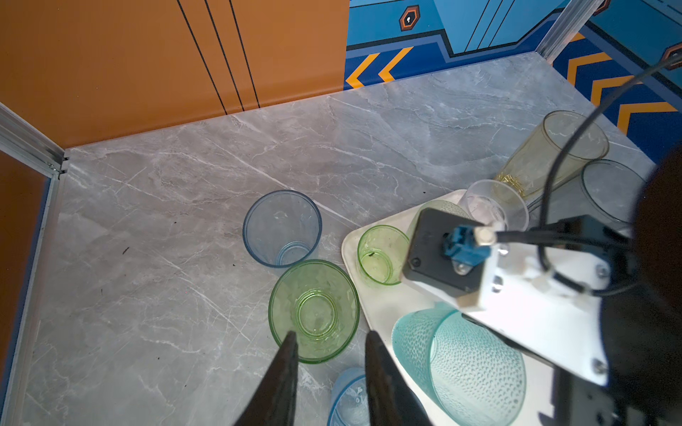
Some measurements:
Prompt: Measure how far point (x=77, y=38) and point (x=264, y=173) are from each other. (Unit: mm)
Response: Measured in 3D, the distance from point (x=77, y=38) to point (x=264, y=173) is 320mm.

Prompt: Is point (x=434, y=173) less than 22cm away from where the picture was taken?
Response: no

